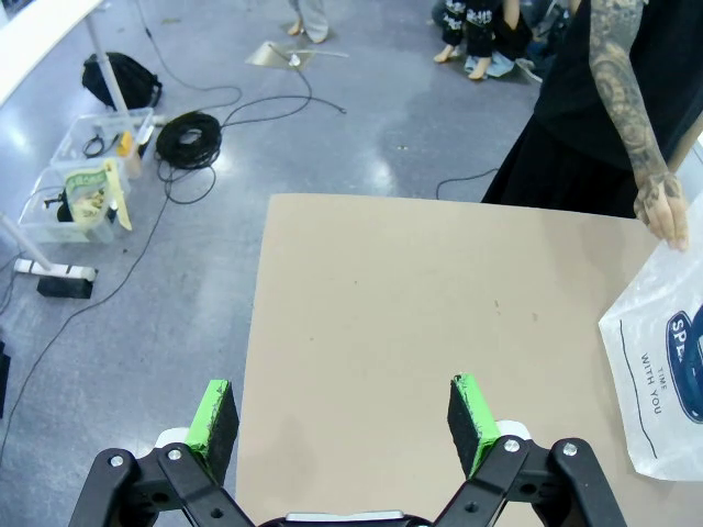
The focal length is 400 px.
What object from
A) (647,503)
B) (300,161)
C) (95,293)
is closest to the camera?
(647,503)

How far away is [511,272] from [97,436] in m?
1.70

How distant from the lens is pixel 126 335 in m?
1.56

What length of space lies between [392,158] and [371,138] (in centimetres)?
19.1

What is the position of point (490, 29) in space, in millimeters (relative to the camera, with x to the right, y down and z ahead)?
(871, -1711, 2178)

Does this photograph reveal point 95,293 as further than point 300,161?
No

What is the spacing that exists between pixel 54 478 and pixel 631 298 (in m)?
2.08

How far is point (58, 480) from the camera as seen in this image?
1240mm

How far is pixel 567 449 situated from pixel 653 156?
0.52 metres

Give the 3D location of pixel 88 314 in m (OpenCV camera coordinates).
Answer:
(-1.311, 0.144, 1.603)

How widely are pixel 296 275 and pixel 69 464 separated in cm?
161.6

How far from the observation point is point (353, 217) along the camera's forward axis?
22.90 inches

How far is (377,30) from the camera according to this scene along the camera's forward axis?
9.033ft

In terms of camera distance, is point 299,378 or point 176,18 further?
point 176,18

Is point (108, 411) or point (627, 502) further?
point (108, 411)

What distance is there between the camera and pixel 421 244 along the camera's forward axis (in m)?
0.57

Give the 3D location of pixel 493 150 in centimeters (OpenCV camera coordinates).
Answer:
(76.3, -76.4, 209.3)

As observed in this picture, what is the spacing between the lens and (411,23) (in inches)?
112.02

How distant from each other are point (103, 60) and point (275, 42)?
137.7cm

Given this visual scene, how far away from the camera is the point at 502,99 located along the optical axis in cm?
237.0

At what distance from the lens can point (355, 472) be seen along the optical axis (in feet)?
1.36

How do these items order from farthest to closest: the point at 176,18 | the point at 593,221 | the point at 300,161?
the point at 176,18 > the point at 300,161 > the point at 593,221

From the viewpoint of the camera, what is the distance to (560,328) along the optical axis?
0.51 metres
